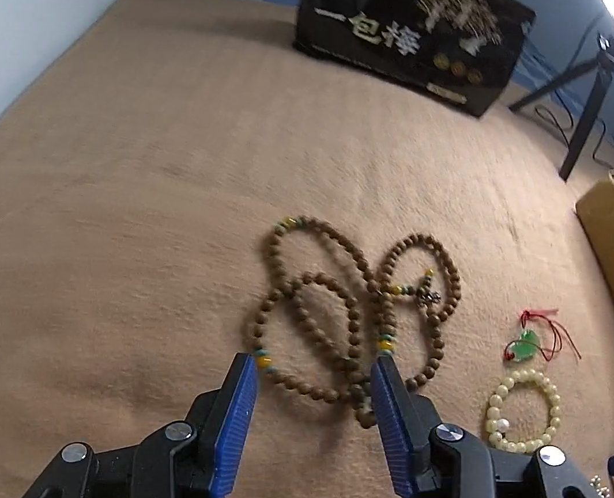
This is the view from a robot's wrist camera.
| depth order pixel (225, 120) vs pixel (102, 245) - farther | pixel (225, 120) |
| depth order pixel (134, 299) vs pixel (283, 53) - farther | pixel (283, 53) |
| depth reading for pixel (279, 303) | 17.6 cm |
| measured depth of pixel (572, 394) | 18.0 cm |
